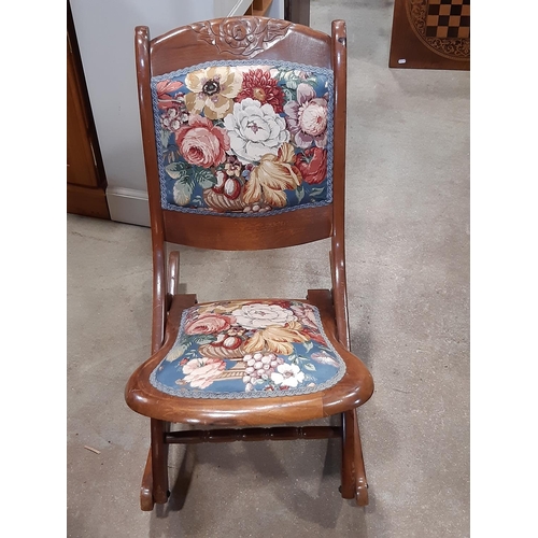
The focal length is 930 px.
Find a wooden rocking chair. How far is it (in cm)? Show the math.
Position in the image: (245, 198)
Edges: (241, 17), (250, 439)
Apparent size = √((250 - 241)² + (439 - 17)²) = 422 px
True size ≈ 75.7 cm
Depth = focal length · true size / apparent size = 930 · 75.7 / 422 = 166.8 cm
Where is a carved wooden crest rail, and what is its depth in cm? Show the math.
Position in the image: (242, 34)
Edges: (195, 31), (286, 32)
Apparent size = √((286 - 195)² + (32 - 31)²) = 91 px
True size ≈ 16.2 cm
Depth = focal length · true size / apparent size = 930 · 16.2 / 91 = 165.6 cm
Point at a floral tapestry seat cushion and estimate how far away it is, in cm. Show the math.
Position in the image: (249, 352)
Edges: (158, 365), (333, 348)
Apparent size = √((333 - 158)² + (365 - 348)²) = 176 px
True size ≈ 30.4 cm
Depth = focal length · true size / apparent size = 930 · 30.4 / 176 = 160.6 cm
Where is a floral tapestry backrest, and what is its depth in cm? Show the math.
Position in the image: (244, 138)
Edges: (158, 140), (330, 133)
Apparent size = √((330 - 158)² + (140 - 133)²) = 172 px
True size ≈ 31.2 cm
Depth = focal length · true size / apparent size = 930 · 31.2 / 172 = 168.7 cm
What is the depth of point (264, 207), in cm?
174.1
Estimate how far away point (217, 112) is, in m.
1.66
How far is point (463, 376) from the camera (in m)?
2.08
